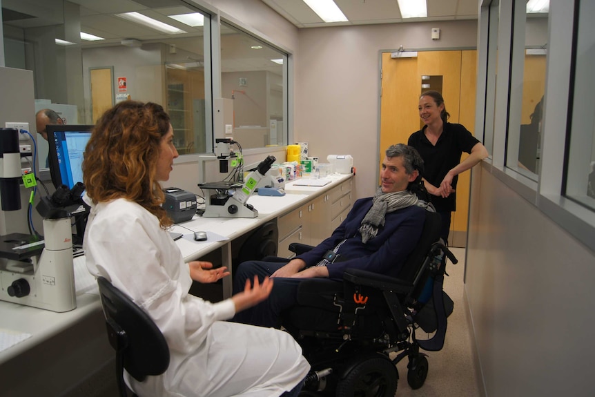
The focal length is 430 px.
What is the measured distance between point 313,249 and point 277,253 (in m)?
0.71

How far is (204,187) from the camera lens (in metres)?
2.65

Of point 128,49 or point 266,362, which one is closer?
point 266,362

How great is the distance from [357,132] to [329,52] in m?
1.05

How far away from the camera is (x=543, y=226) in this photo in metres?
1.18

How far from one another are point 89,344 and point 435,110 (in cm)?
256

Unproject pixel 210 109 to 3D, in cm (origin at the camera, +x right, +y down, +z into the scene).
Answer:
(-73, -75, 368)

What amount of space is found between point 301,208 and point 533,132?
5.88 ft

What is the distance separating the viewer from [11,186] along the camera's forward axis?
142cm

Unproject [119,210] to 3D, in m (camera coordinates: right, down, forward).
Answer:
(-0.45, 0.03, 1.11)

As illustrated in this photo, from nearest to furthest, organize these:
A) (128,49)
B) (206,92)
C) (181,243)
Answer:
(181,243) → (206,92) → (128,49)

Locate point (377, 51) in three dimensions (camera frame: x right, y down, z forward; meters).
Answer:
(0.98, -1.79, 5.27)

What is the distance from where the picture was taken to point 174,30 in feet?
14.1

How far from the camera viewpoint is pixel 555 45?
1141 millimetres

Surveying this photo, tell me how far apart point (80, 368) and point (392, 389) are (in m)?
1.57

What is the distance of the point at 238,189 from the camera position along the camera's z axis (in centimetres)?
265

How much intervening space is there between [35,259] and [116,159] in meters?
0.43

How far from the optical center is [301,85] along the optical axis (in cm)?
558

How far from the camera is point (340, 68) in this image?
17.7 feet

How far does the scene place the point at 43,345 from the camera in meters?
2.03

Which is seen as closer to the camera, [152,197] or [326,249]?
[152,197]

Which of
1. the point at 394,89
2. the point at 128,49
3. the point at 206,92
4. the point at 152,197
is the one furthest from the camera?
the point at 394,89
